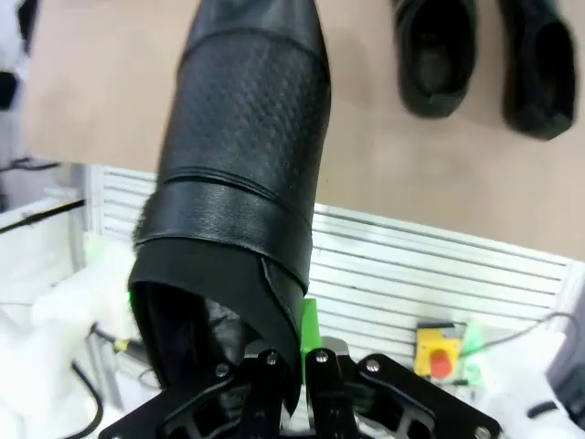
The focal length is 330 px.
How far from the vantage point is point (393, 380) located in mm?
92

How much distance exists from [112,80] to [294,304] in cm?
47.1

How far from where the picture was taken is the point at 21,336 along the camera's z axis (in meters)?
0.358

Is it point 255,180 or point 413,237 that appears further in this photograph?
point 413,237

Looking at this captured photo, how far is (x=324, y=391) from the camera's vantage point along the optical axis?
0.291 ft

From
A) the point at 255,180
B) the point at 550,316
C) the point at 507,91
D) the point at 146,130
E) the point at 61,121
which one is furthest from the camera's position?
the point at 550,316

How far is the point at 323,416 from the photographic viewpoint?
0.256ft

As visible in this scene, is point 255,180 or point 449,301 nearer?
point 255,180

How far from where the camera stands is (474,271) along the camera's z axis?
1.679 feet

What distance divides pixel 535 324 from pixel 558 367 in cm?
17.5

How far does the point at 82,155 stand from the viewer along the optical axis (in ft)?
1.508

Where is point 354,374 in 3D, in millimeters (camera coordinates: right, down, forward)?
(20, 48, 100)

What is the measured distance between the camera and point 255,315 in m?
0.098

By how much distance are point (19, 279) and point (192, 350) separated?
85.8 centimetres

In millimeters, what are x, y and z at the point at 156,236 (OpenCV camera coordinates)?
(-44, 3, 102)

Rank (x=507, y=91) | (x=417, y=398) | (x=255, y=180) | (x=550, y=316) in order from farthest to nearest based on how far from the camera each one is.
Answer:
(x=550, y=316) → (x=507, y=91) → (x=255, y=180) → (x=417, y=398)

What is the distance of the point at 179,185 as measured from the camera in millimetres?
107

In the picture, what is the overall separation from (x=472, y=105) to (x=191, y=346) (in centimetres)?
36.9

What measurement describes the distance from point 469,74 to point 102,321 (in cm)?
67.6

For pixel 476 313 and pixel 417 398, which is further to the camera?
pixel 476 313

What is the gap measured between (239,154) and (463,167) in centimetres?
32.7

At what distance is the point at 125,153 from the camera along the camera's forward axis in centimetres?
44.0

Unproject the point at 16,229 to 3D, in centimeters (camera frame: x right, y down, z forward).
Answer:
(-71.8, 0.7, 65.3)
